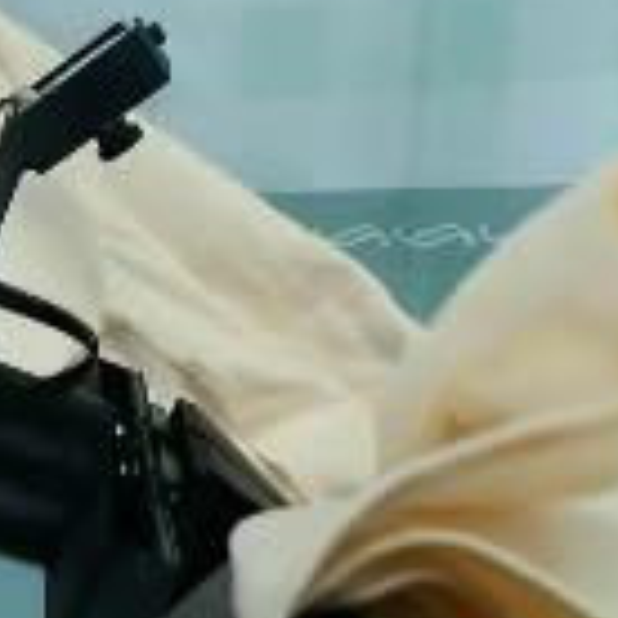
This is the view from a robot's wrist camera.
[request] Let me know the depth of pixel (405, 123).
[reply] Approximately 42.7 cm.
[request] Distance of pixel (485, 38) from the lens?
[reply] Approximately 41.6 cm.
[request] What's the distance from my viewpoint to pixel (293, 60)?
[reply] Approximately 45.0 cm.
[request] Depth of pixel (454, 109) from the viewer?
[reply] Approximately 41.9 cm.
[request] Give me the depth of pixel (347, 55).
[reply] Approximately 44.0 cm.
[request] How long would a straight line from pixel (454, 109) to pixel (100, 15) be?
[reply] Approximately 18.3 cm.
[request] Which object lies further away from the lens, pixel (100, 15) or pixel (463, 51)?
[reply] Pixel (100, 15).
